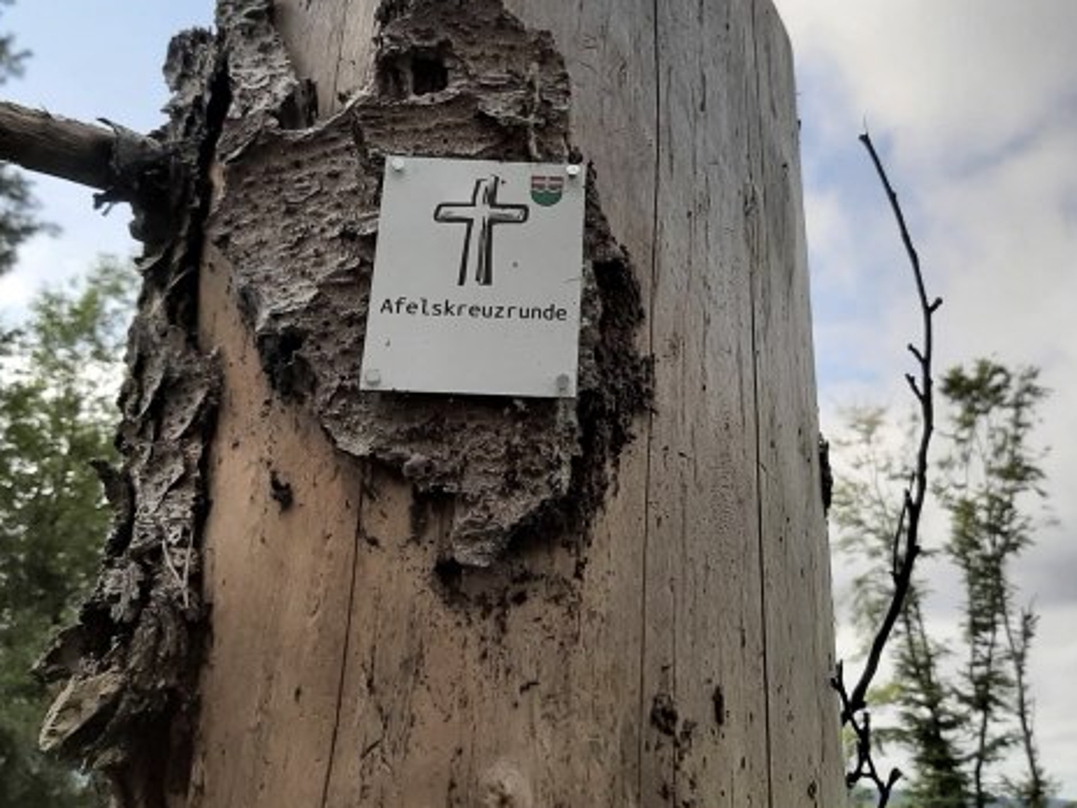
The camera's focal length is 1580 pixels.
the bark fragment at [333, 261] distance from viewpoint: 697 millimeters
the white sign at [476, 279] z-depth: 700 millimeters
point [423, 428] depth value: 668 millimeters
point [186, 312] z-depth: 733 millimeters
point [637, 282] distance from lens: 709 millimeters
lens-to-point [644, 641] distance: 654 millimeters
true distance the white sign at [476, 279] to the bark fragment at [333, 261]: 64 millimeters
